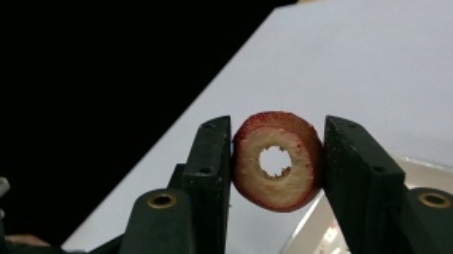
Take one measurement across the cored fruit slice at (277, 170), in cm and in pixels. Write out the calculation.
Real span ~ 2.5 cm
Edge pixels: (277, 111), (277, 211)
Span in pixels = 211 - 111 = 100 px
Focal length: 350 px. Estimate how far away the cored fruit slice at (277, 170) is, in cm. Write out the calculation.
Depth = focal length * real span / span in pixels = 350 * 2.5 / 100 = 8.8 cm
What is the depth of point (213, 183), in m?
0.07
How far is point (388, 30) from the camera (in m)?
0.35
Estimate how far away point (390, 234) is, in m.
0.07
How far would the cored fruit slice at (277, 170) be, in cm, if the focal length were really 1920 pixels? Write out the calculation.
Depth = focal length * real span / span in pixels = 1920 * 2.5 / 100 = 48.0 cm
